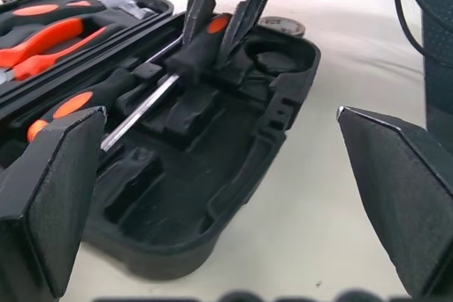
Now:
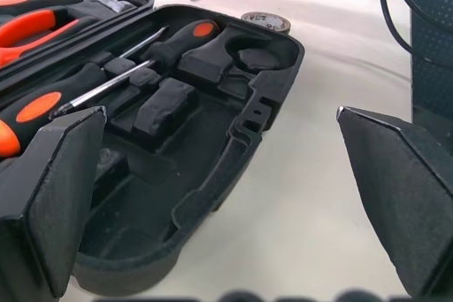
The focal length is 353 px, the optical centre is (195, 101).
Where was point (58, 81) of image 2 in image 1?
[92, 86]
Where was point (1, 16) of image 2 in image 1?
[32, 25]
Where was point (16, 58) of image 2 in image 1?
[52, 64]
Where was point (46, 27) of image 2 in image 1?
[75, 35]
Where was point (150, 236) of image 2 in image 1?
[188, 227]
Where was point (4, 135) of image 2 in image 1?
hidden
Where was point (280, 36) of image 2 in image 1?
[295, 40]
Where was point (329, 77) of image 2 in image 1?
[344, 78]
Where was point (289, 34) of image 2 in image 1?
[305, 37]
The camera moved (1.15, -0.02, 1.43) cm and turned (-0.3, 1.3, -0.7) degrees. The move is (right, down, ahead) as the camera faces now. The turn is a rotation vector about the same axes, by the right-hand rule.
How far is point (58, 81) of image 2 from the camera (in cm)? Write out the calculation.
Match in image 1: (92, 86)
Lens distortion: small
Corrected for the turn = (92, 86) rotated by (0.3, -1.3, 0.7) degrees = (83, 83)
Disparity in x = 83 − 58 = 25 px
Pixels from centre = 83 − 195 = -112 px
Depth = (focal length × move right − pixels from centre × move ahead) ÷ disparity = (353 × 1.15 − (-112) × 1.43) ÷ 25 = (405.95 − (-160.16)) ÷ 25 = 566.11 ÷ 25 = 22.6 cm
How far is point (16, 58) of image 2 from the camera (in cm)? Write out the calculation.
Match in image 1: (52, 64)
Lens distortion: small
Corrected for the turn = (52, 64) rotated by (0.3, -1.3, 0.7) degrees = (43, 60)
Disparity in x = 43 − 16 = 27 px
Pixels from centre = 43 − 195 = -152 px
Depth = (focal length × move right − pixels from centre × move ahead) ÷ disparity = (353 × 1.15 − (-152) × 1.43) ÷ 27 = (405.95 − (-217.36)) ÷ 27 = 623.31 ÷ 27 = 23.1 cm
